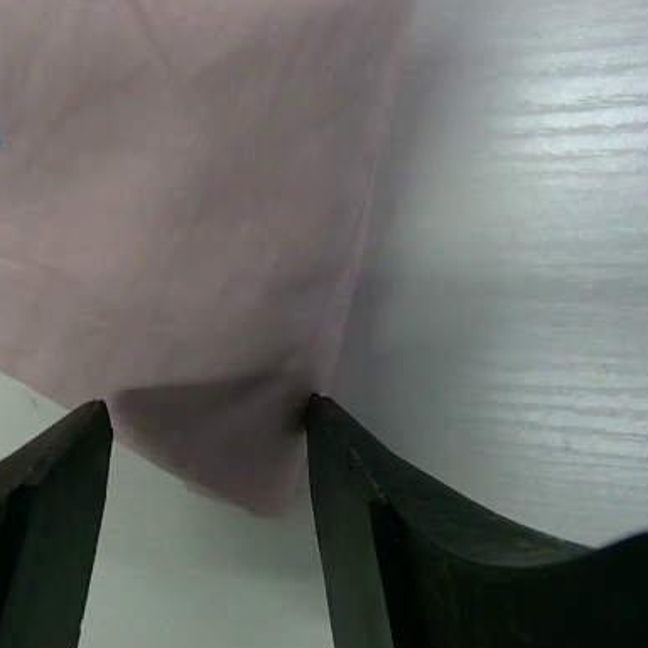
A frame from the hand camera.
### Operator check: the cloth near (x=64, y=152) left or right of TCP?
left

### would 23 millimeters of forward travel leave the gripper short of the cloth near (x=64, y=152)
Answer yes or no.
Yes

